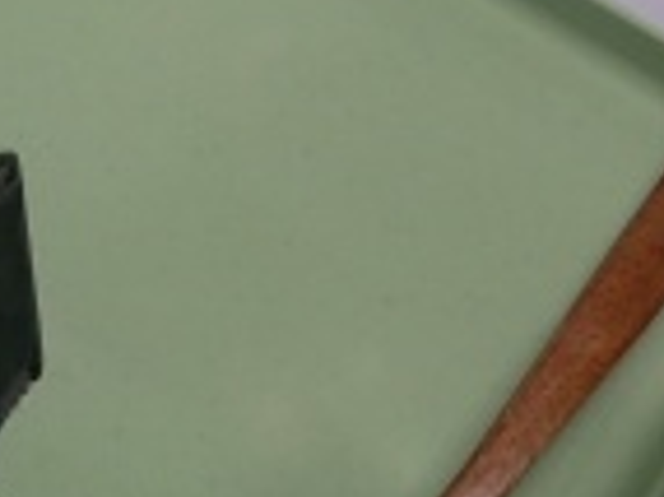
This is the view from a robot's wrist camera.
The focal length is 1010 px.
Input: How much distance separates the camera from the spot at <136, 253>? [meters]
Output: 0.206
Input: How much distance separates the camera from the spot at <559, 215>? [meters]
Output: 0.206
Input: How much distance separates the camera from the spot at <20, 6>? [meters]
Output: 0.235
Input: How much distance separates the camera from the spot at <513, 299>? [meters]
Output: 0.198
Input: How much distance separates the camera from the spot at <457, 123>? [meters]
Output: 0.217
